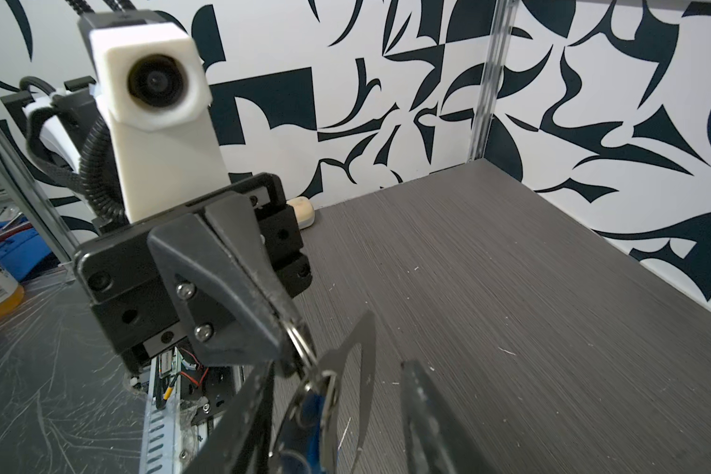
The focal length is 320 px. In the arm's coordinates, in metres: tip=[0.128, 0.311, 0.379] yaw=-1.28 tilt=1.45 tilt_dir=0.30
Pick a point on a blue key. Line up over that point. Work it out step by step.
Blue key: at (303, 418)
Spot straight below the gripper: (336, 388)
Error right in the picture ≈ -0.010 m
Error up in the picture ≈ -0.008 m
Picture right, in the arm's axes = (cos(yaw), sin(yaw)) = (cos(-1.28), sin(-1.28)) = (0.287, -0.958)
Picture up, in the arm's axes = (-sin(yaw), cos(yaw)) = (0.958, 0.287)
Move = error right × picture right + error up × picture up = -0.010 × (0.287, -0.958) + (-0.008) × (0.958, 0.287) = (-0.011, 0.007) m
New position = tip + move = (0.128, 0.311) + (-0.011, 0.007) = (0.117, 0.318) m
Length of the move = √((-0.011)² + 0.007²) = 0.013 m
Lined up already (within 0.02 m)? 0.013 < 0.02, so yes
